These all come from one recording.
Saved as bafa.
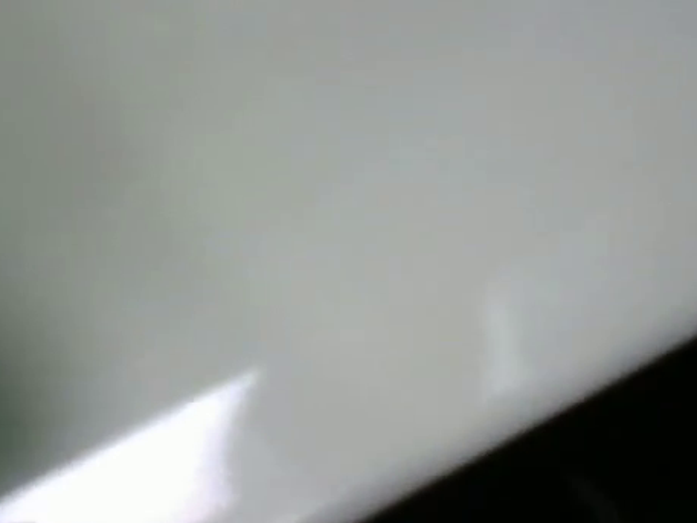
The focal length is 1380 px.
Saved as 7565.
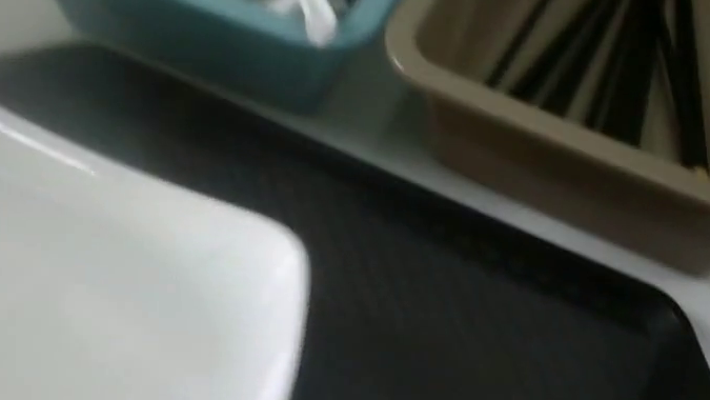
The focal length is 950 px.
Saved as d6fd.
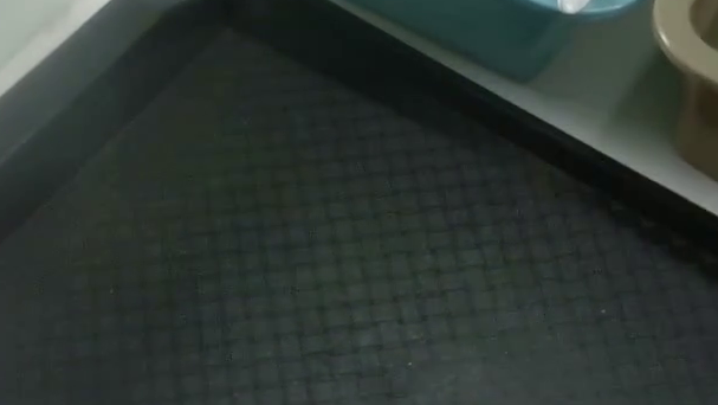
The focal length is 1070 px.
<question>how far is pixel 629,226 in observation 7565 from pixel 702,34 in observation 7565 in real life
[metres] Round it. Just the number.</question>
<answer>0.19</answer>
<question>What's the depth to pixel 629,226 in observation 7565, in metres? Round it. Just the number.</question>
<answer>0.50</answer>
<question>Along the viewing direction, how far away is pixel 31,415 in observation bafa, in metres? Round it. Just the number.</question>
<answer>0.10</answer>
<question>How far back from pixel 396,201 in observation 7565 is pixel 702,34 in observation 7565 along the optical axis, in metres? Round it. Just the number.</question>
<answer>0.10</answer>
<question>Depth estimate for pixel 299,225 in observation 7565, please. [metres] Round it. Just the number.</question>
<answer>0.51</answer>
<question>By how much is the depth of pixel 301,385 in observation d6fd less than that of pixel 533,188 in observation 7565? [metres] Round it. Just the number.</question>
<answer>0.08</answer>
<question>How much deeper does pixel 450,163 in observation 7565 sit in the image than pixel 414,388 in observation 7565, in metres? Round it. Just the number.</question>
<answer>0.08</answer>
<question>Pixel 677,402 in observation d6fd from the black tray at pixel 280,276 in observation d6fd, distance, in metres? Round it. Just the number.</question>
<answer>0.17</answer>
